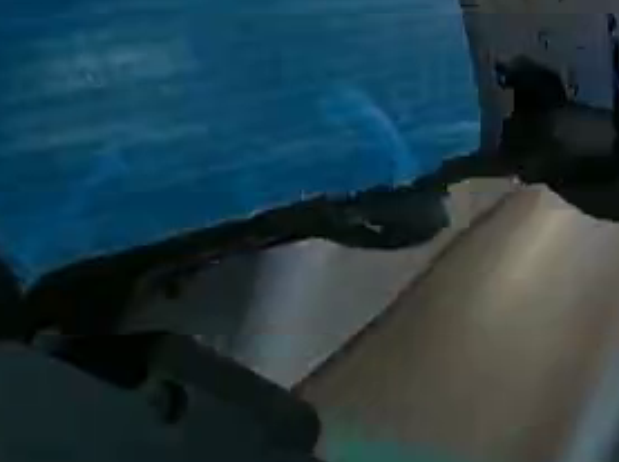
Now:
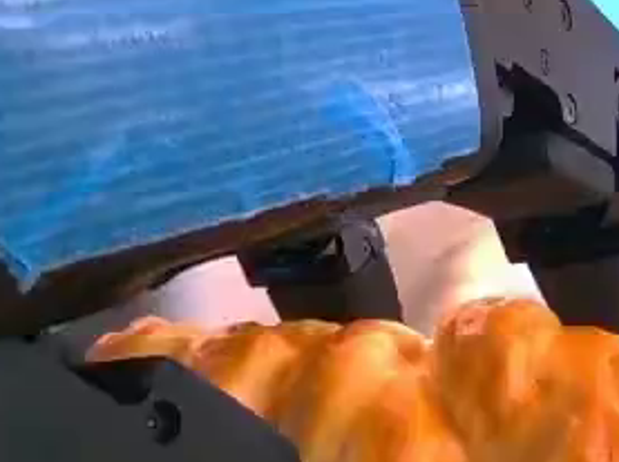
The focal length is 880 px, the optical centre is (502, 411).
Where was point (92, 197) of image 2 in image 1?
on the gripper
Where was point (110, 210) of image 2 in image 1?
on the gripper
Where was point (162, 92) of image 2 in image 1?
on the gripper
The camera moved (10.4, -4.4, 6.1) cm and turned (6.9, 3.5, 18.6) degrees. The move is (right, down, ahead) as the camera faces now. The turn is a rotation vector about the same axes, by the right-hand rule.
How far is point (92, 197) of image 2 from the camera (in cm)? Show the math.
Same point in image 1: it moves with the camera, so can't triangulate
Estimated depth ≈ 5.6 cm
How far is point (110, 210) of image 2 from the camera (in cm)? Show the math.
Same point in image 1: it moves with the camera, so can't triangulate
Estimated depth ≈ 5.7 cm
